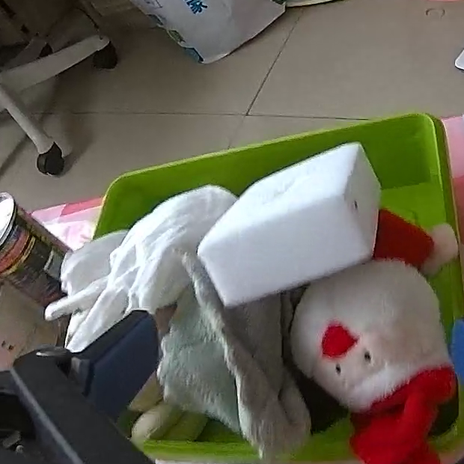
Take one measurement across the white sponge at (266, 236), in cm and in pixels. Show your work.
Real size ≈ 8.5 cm
Endpoints: (201, 262), (380, 192)
Size in the image = √((380 − 201)² + (262 − 192)²) = 192 px
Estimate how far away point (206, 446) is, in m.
0.262
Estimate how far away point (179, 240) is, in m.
0.300
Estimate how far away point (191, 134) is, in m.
1.044
